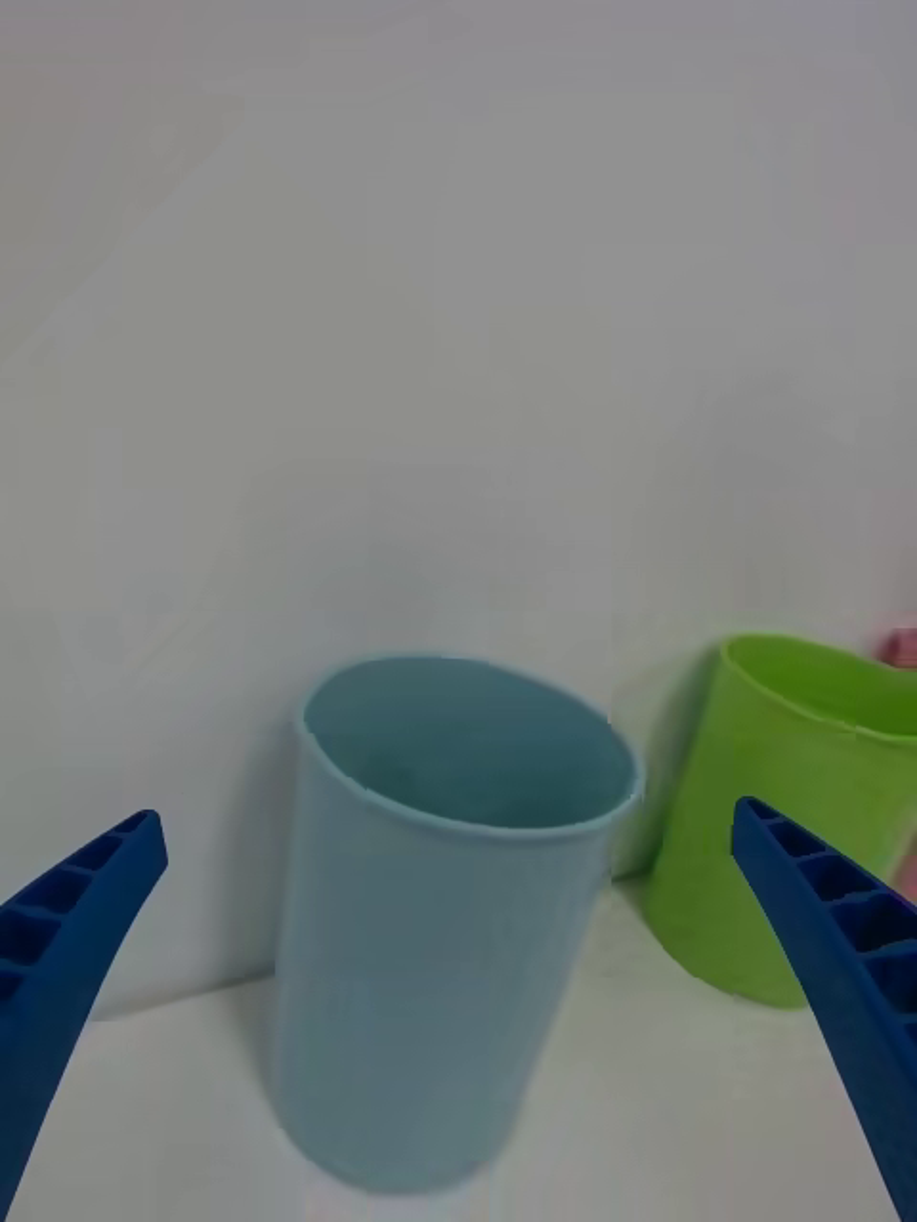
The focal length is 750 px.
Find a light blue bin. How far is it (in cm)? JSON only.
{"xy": [432, 976], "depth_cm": 31.7}
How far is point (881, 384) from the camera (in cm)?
54.9
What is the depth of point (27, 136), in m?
0.281
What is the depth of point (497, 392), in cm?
40.9
